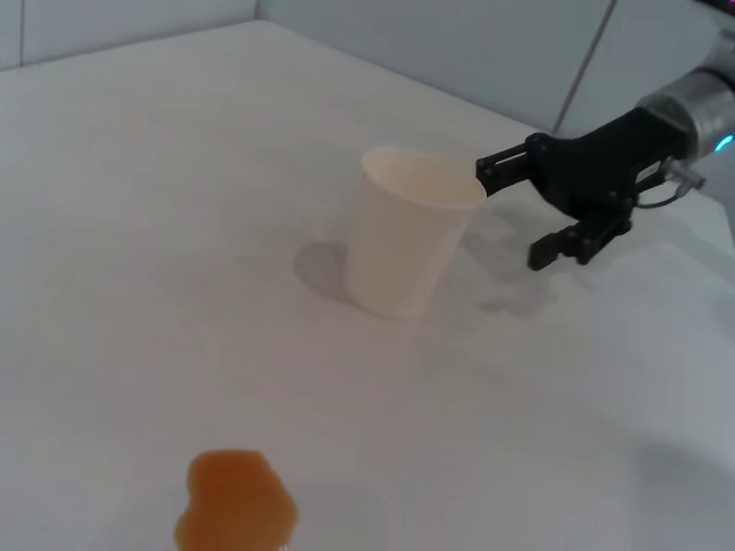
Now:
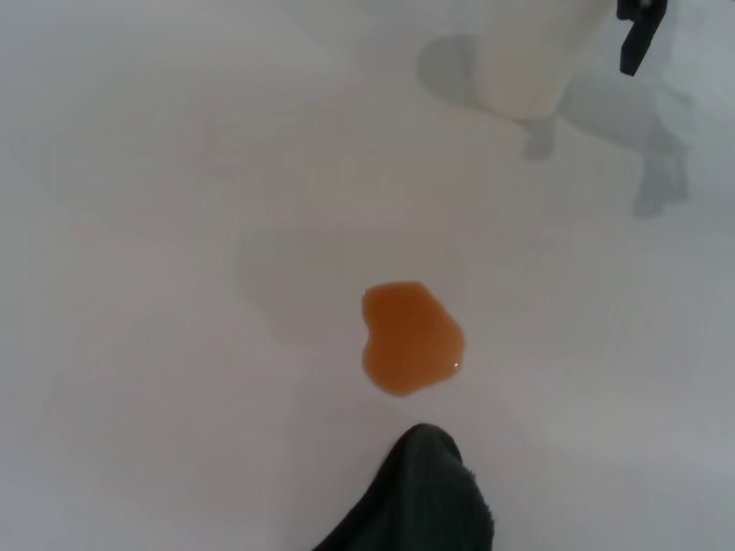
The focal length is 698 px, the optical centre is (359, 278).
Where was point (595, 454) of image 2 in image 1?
out of view
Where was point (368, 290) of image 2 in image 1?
[199, 455]
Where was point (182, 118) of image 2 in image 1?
[39, 272]
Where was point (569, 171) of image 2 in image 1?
[427, 367]
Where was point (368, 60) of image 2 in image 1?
[246, 249]
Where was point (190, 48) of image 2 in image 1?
[68, 215]
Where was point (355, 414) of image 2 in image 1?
out of view
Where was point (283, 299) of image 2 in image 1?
[98, 455]
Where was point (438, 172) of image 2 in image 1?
[297, 352]
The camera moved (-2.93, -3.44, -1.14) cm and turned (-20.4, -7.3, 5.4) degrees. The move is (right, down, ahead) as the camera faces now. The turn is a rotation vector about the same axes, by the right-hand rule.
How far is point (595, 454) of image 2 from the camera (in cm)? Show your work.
Match in image 1: out of view, so can't triangulate
Depth ~ 28.0 cm
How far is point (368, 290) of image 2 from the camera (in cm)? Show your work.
Match in image 1: (199, 455)
Lens distortion: small
Without the rotation = (199, 455) rotated by (20.4, 7.3, -5.4) degrees = (299, 211)
Disparity in y = 211 - 290 = -79 px
Pixels from centre = 211 - 278 = -67 px
Depth = (focal length * move down - pixels from centre * move ahead) / disparity = (698 * (-3.44) - (-67) * (-1.14)) / (-79) = (-2401.12 - 76.38) / (-79) = -2477.5 / (-79) = 31.4 cm
